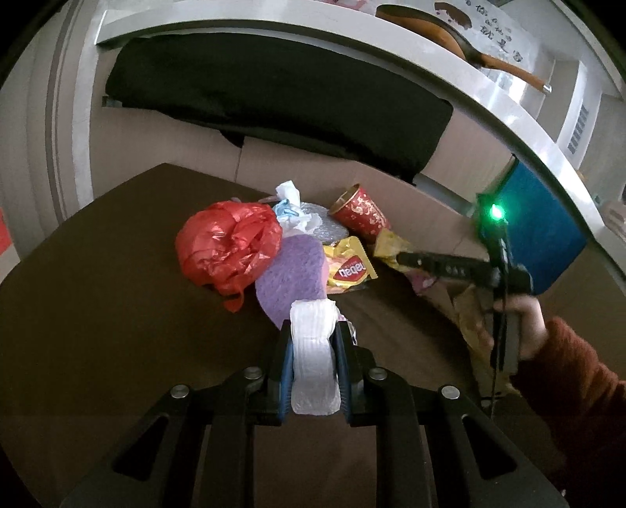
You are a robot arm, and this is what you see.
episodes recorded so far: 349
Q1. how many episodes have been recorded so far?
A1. 349 episodes have been recorded so far.

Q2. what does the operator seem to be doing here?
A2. picking up trash and small items

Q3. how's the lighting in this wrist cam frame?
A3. dim, a bit dark toward the edges

Q4. How far apart are the yellow wrapper near (348,268) and the spot near (313,164) in real space, point to point? No need to be exact. Reply in plain English.
A4. Looks like 19 cm.

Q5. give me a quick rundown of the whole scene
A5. A wide-angle view looks down at a dark brown surface with a small pile of items on it, including a red plastic bag, a purple sponge, a red patterned cup and some wrappers. A black gripper in front has something white between its jaws. On the right, a hand in a reddish-brown fuzzy sleeve holds another black device with a green light.

